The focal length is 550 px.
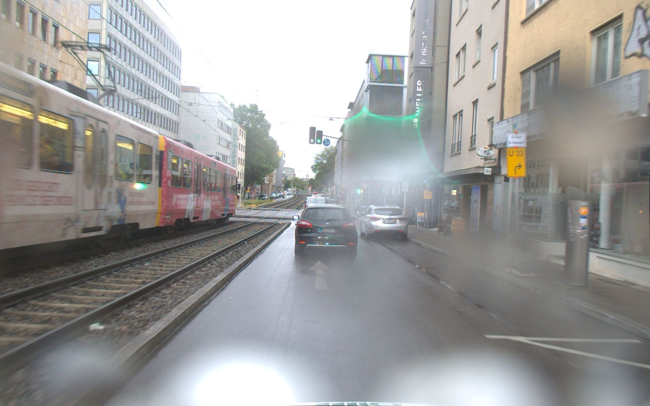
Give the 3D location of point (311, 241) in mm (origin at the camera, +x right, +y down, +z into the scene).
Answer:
(-493, 1054, 14658)

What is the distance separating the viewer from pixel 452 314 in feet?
26.1

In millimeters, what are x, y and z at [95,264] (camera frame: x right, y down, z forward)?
(-5266, 1386, 12279)

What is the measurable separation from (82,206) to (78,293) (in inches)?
138

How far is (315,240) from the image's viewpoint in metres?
14.6

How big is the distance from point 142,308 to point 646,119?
9812 millimetres

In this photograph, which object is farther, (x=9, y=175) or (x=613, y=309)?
(x=9, y=175)

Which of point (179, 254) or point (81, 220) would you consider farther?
point (179, 254)

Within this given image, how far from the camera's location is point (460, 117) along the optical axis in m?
27.0

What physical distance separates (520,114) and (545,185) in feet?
7.64

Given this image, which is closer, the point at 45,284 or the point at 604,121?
the point at 45,284

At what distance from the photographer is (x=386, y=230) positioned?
23.5m

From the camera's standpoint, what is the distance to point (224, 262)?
14.2 m

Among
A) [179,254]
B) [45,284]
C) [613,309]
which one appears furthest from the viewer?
[179,254]

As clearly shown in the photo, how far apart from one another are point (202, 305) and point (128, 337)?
2114 mm

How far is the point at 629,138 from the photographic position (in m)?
11.3

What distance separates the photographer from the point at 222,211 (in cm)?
3022

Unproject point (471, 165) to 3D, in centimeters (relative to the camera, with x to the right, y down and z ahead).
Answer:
(611, -143, 2373)

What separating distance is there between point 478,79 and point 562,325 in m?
17.2

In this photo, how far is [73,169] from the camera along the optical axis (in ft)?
38.7

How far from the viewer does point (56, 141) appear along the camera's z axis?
10.7 m

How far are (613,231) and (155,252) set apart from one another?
39.7 ft

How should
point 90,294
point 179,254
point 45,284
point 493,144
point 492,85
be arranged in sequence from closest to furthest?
point 90,294 → point 45,284 → point 179,254 → point 493,144 → point 492,85
